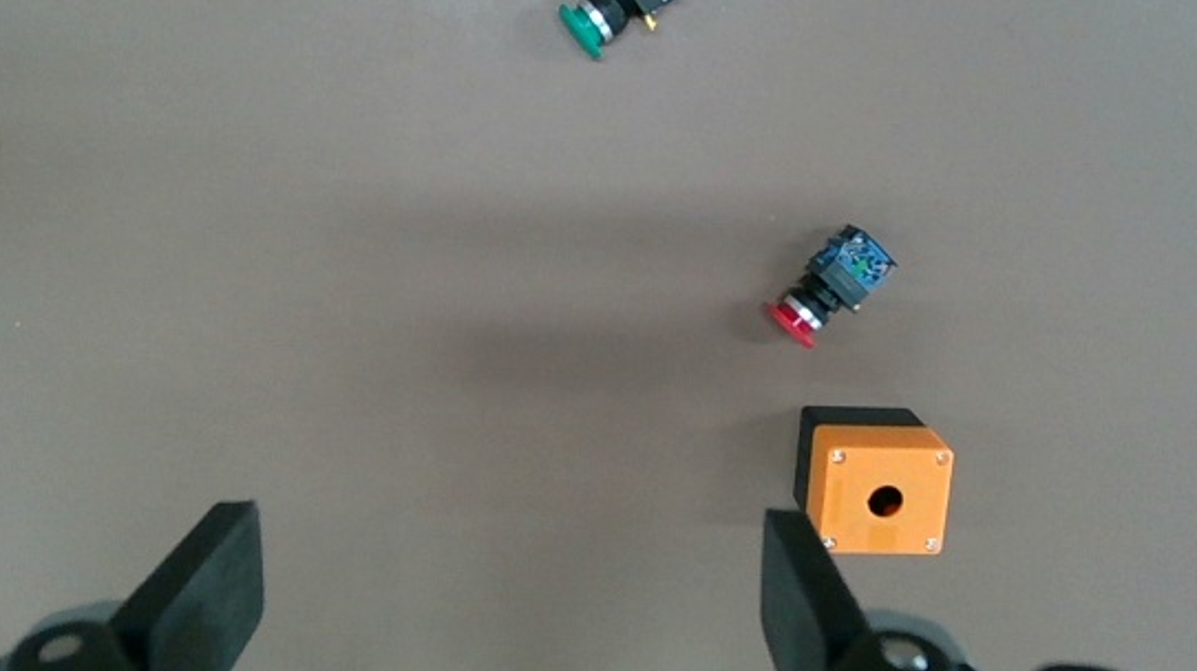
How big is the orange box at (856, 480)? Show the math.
True size ≈ 9.3 cm
Opposite edges: (796, 479), (950, 483)
Size in pixels = √((950 − 796)² + (483 − 479)²) = 154 px
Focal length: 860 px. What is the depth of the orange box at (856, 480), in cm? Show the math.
Distance from the camera = focal length × true size ÷ size in pixels = 860 × 9.3 ÷ 154 = 51.9 cm
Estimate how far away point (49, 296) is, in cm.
55.8
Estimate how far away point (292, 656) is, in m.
0.609
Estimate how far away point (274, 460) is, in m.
0.580
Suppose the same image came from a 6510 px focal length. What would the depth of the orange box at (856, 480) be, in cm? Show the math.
Distance from the camera = focal length × true size ÷ size in pixels = 6510 × 9.3 ÷ 154 = 393.1 cm
